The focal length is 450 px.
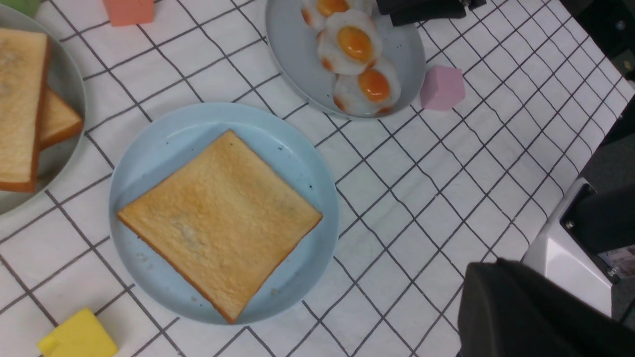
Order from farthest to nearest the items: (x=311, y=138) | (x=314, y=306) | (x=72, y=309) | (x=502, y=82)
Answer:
1. (x=502, y=82)
2. (x=311, y=138)
3. (x=314, y=306)
4. (x=72, y=309)

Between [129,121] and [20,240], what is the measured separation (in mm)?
121

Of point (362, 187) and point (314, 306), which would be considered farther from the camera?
point (362, 187)

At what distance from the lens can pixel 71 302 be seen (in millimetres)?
317

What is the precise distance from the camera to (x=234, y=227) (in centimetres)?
35.6

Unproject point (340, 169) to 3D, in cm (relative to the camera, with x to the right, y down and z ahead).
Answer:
(2.0, -1.4, 43.7)

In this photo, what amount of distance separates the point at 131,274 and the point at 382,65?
0.33 metres

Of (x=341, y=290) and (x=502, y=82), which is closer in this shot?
(x=341, y=290)

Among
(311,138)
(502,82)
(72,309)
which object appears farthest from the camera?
(502,82)

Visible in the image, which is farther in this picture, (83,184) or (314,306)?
(314,306)

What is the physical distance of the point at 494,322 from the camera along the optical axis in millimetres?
90

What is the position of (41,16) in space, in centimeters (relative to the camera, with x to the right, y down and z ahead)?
(-23.3, -14.0, 37.6)

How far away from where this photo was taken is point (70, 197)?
1.109ft

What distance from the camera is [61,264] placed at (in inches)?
12.67

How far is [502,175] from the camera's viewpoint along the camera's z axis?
1.698 ft

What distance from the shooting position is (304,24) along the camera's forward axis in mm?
477

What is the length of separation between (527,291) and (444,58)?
0.49 meters

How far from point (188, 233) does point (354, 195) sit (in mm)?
165

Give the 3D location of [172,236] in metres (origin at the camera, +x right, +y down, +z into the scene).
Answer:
(-0.111, 0.039, 0.336)

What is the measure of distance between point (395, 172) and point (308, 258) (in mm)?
136

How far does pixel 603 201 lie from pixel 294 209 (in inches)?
13.45

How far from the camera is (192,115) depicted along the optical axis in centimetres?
38.3

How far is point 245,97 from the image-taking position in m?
0.42
